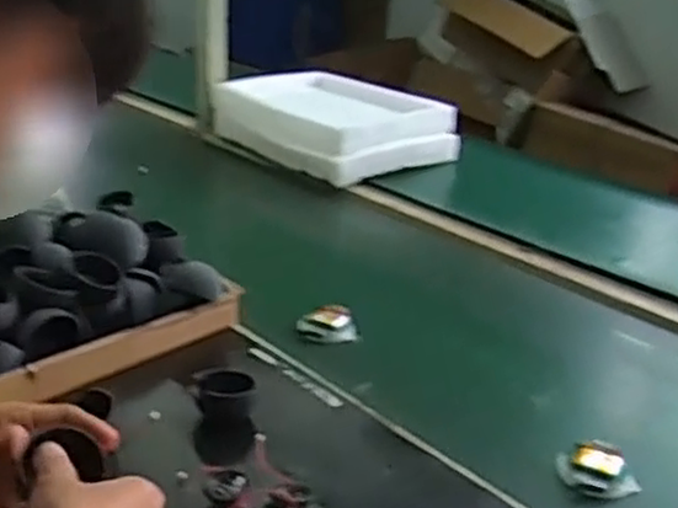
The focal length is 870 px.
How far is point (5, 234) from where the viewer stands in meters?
0.959

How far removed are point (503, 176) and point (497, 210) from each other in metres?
0.065

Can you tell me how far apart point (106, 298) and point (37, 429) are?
0.981 ft

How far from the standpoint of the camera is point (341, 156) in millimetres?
1452

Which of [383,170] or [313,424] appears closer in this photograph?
[313,424]

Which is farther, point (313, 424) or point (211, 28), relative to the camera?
point (211, 28)

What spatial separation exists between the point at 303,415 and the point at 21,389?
10.40 inches

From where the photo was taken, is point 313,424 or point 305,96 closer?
point 313,424

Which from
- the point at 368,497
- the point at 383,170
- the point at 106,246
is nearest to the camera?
the point at 368,497

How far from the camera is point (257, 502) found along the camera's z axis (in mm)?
692

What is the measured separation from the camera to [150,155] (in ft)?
5.950

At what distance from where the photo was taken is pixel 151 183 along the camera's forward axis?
68.96 inches

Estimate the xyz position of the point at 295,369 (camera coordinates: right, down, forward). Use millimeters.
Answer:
(-45, 119, 905)

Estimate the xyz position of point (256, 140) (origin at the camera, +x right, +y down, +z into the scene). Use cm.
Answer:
(-15.4, -21.1, 161.3)

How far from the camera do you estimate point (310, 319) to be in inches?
39.20

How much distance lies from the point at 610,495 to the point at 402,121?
0.919 meters

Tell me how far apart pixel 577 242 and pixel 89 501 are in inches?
44.74

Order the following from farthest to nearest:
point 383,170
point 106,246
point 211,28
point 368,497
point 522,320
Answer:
point 211,28
point 383,170
point 522,320
point 106,246
point 368,497

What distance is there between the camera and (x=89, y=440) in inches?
23.76

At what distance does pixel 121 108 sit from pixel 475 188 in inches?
30.34

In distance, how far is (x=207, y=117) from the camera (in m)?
1.725

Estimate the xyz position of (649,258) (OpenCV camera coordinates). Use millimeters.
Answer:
(489, 7, 1412)

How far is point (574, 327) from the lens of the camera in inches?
40.79
